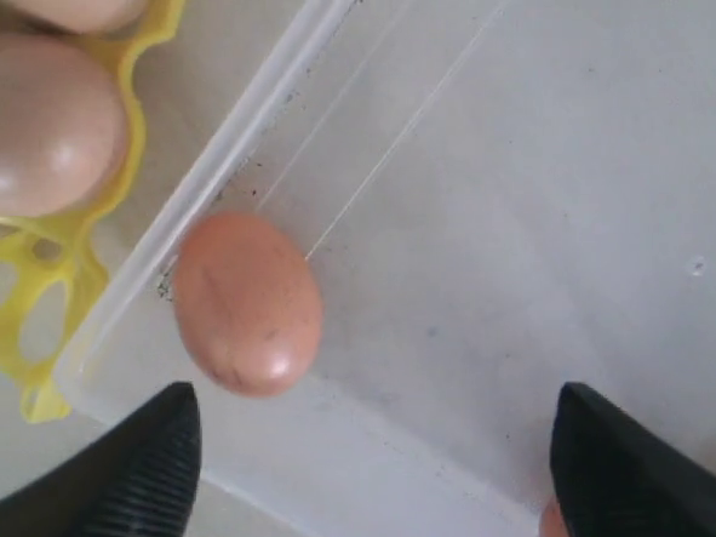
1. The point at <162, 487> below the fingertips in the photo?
Yes.
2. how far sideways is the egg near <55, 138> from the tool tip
Left by 2.9 in.
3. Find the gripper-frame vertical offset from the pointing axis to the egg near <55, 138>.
Up by 2.0 in.
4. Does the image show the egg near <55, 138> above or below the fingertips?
Above.
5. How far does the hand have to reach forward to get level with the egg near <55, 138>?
1.4 in.
